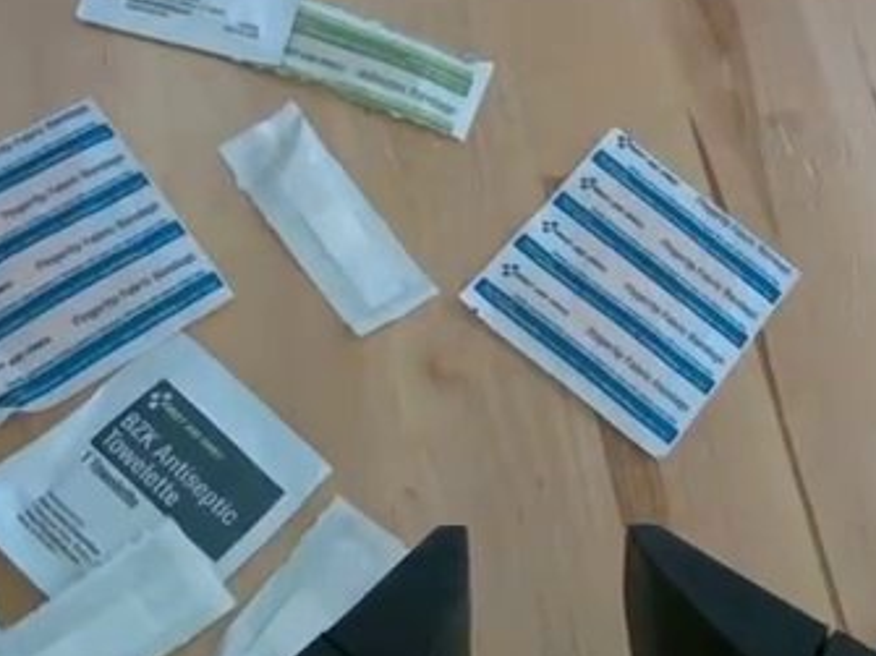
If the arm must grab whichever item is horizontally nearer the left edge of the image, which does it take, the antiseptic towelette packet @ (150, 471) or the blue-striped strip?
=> the antiseptic towelette packet
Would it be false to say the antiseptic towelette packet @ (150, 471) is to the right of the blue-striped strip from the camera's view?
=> yes
